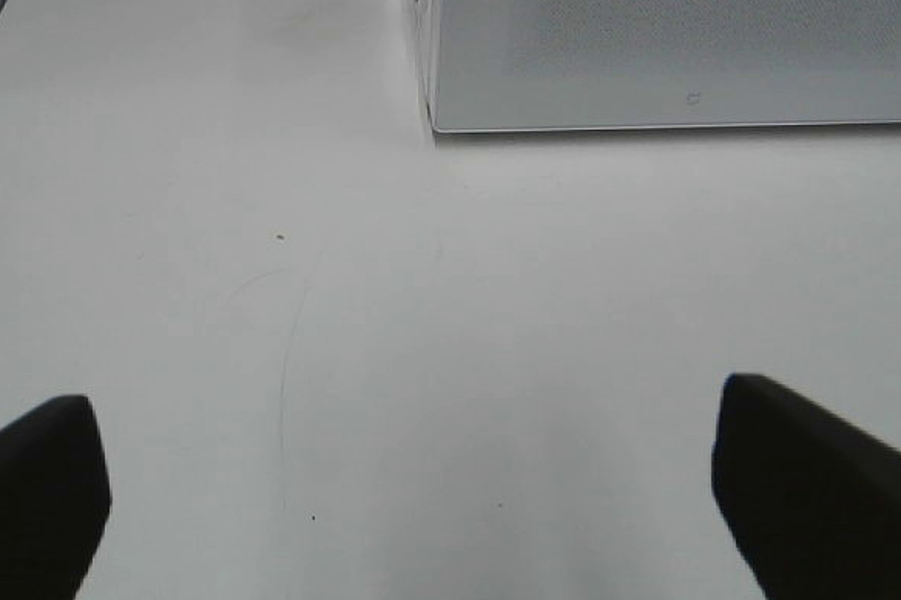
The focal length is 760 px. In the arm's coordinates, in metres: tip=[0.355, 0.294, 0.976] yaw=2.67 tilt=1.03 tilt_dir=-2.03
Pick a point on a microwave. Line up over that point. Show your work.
Microwave: at (554, 28)
Going straight down, the gripper lands: below the image
Gap right in the image ~ 0.090 m
Gap up in the image ~ 0.367 m
Image right, in the arm's axes = (cos(yaw), sin(yaw)) = (cos(2.67), sin(2.67)) = (-0.891, 0.454)
Image up, in the arm's axes = (-sin(yaw), cos(yaw)) = (-0.454, -0.891)
Move = gap right * image right + gap up * image up = 0.090 * (-0.891, 0.454) + 0.367 * (-0.454, -0.891) = (-0.247, -0.286) m
Target = tip + move = (0.355, 0.294) + (-0.247, -0.286) = (0.108, 0.008) m
Distance to move = sqrt((-0.247)**2 + (-0.286)**2) = 0.378 m
Lined up before the move (within 0.02 m)? 0.378 >= 0.02, so no
